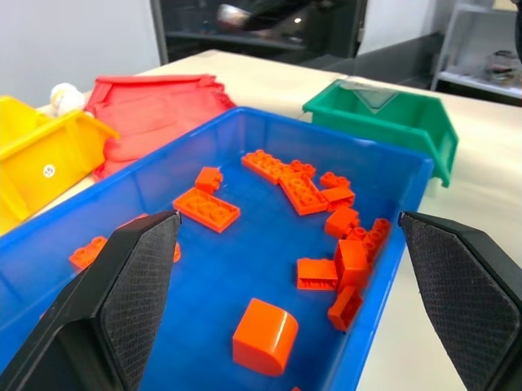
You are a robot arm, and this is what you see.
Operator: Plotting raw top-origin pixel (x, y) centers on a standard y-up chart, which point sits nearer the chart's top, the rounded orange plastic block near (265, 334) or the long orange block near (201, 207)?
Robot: the rounded orange plastic block
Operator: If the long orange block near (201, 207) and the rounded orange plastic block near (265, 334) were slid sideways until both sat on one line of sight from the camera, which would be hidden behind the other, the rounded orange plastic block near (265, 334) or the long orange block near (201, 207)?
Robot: the long orange block
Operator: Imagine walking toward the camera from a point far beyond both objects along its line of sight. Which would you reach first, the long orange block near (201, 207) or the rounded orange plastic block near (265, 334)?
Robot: the long orange block
